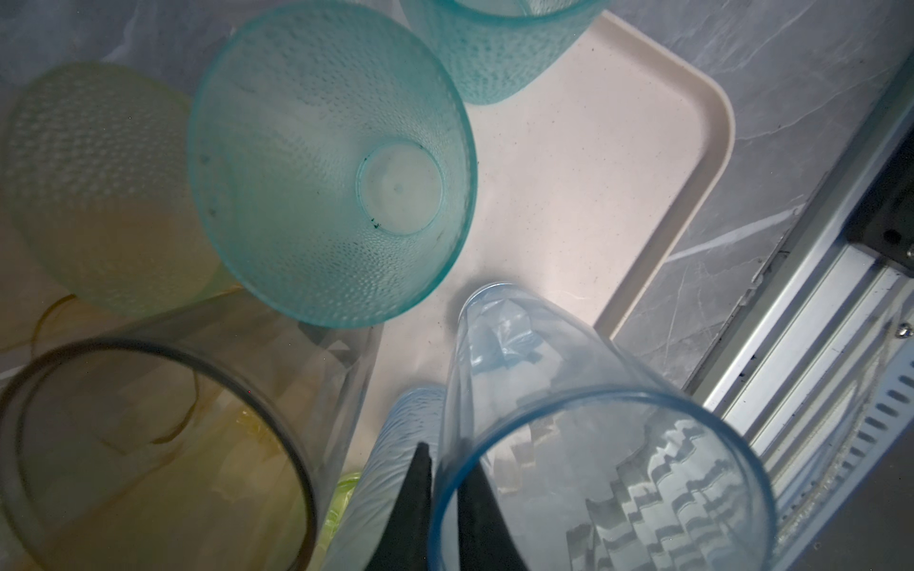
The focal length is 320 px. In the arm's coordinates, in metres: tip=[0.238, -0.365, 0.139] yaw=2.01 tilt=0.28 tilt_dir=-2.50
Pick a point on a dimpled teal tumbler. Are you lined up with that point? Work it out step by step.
Dimpled teal tumbler: at (496, 42)
Where the gripper would land: (452, 324)
Offset right in the picture ≈ 0.014 m
Offset up in the picture ≈ 0.110 m
Picture right, in the arm's axes = (cos(yaw), sin(yaw)) = (cos(2.01), sin(2.01)) = (-0.425, 0.905)
Picture up, in the arm's axes = (-sin(yaw), cos(yaw)) = (-0.905, -0.425)
Move = offset right × picture right + offset up × picture up = 0.014 × (-0.425, 0.905) + 0.110 × (-0.905, -0.425) = (-0.105, -0.034) m
Target = tip + move = (0.238, -0.365) + (-0.105, -0.034) = (0.133, -0.399) m
Distance to move = √((-0.105)² + (-0.034)²) = 0.110 m
Lined up (within 0.02 m)? 0.110 ≥ 0.02, so no
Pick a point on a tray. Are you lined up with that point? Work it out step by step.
Tray: at (604, 149)
Where the gripper would land: (452, 324)
Offset right in the picture ≈ 0.089 m
Offset up in the picture ≈ 0.102 m
Picture right, in the arm's axes = (cos(yaw), sin(yaw)) = (cos(2.01), sin(2.01)) = (-0.425, 0.905)
Picture up, in the arm's axes = (-sin(yaw), cos(yaw)) = (-0.905, -0.425)
Move = offset right × picture right + offset up × picture up = 0.089 × (-0.425, 0.905) + 0.102 × (-0.905, -0.425) = (-0.130, 0.037) m
Target = tip + move = (0.238, -0.365) + (-0.130, 0.037) = (0.108, -0.328) m
Distance to move = √((-0.130)² + 0.037²) = 0.135 m
Lined up (within 0.02 m)? 0.135 ≥ 0.02, so no
